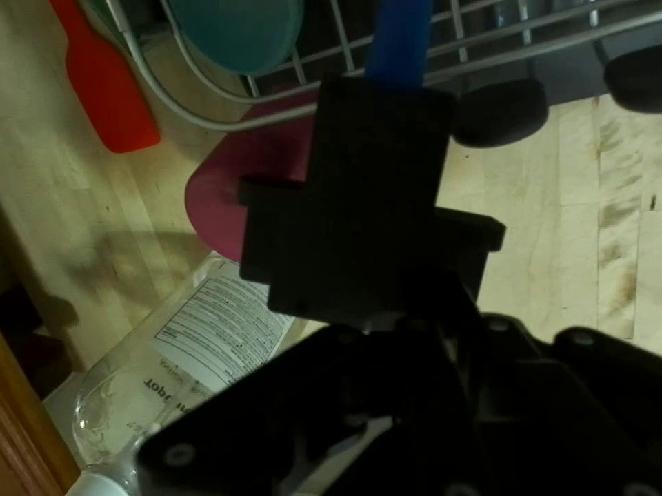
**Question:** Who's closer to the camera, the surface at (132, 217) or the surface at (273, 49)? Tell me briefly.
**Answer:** Going with the surface at (273, 49).

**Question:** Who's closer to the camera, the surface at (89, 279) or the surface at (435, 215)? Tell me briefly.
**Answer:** Going with the surface at (435, 215).

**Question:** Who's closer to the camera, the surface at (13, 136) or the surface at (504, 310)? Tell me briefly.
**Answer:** Going with the surface at (504, 310).

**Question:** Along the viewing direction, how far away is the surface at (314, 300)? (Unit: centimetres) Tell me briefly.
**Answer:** The camera is 17.7 centimeters from the surface at (314, 300).

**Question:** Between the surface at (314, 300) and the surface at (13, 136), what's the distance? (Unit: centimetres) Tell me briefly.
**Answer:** Roughly 39.7 centimeters.

